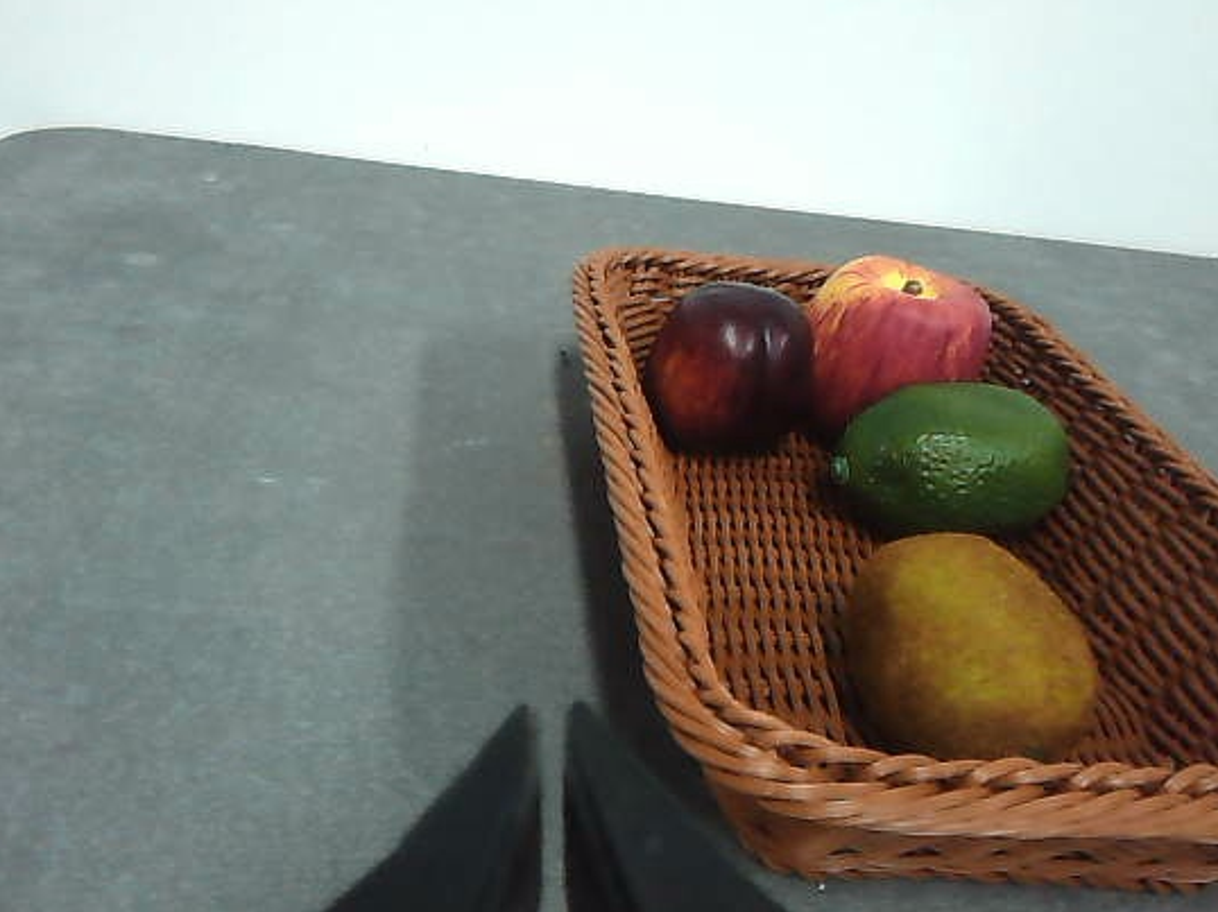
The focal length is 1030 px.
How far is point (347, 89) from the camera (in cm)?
67.1
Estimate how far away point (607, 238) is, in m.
0.635
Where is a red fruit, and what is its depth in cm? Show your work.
Pixel: (897, 336)
Edges: (811, 355), (980, 297)
Size in the image = √((980 - 811)² + (355 - 297)²) = 179 px
Real size ≈ 6.6 cm
Depth = focal length · real size / size in the image = 1030 · 6.6 / 179 = 38.0 cm
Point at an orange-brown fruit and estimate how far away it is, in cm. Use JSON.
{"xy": [967, 648], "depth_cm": 25.7}
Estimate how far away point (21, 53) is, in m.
0.643
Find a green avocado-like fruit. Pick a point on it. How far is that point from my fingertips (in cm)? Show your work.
Where the fingertips would meet: at (561, 735), depth ≈ 12.3 cm
Green avocado-like fruit: at (956, 456), depth ≈ 34.0 cm
Ahead = object depth - fingertip depth = 34.0 - 12.3 = 21.7 cm
Right of the fingertips ≈ 13.2 cm
Down from the fingertips ≈ -4.0 cm
Total distance = √(ahead² + right² + down²) = √(21.7² + 13.2² + (-4.0)²) = 25.7 cm
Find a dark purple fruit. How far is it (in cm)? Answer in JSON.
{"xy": [730, 365], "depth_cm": 37.1}
